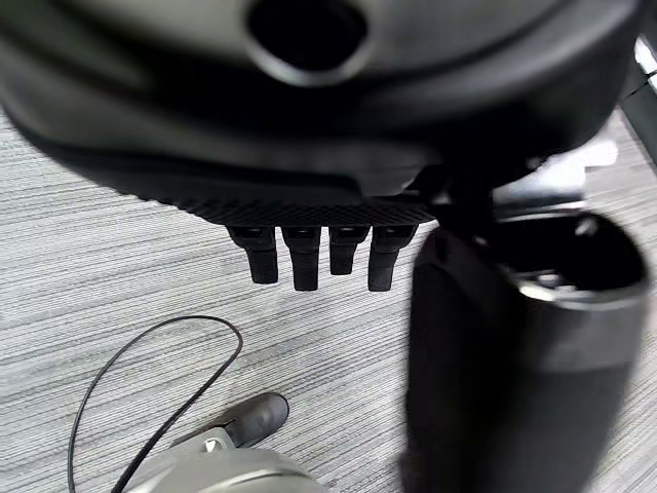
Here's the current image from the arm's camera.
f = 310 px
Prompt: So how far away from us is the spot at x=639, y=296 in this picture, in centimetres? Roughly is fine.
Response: 5 centimetres

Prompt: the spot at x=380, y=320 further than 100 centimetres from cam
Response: Nope

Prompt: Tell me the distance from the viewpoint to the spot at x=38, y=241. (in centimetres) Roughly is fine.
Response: 53 centimetres

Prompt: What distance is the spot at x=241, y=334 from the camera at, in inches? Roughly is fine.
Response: 23 inches

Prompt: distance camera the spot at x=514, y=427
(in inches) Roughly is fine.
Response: 3 inches

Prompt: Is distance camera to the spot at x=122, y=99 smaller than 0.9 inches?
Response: Nope

